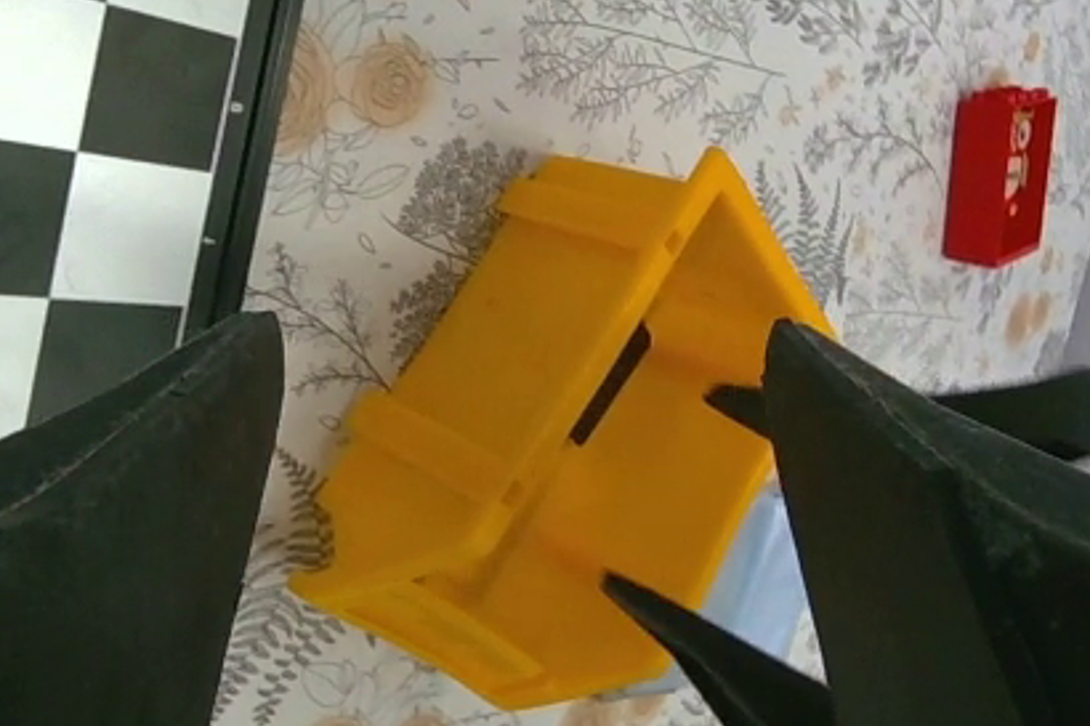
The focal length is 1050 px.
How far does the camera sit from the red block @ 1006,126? Around 596mm.
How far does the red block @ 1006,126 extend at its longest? I make the red block @ 1006,126 about 104mm.
